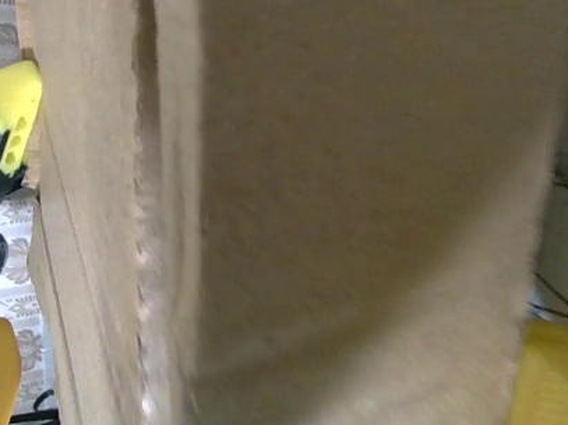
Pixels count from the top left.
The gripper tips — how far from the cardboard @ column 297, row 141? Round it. It measures 5 centimetres.
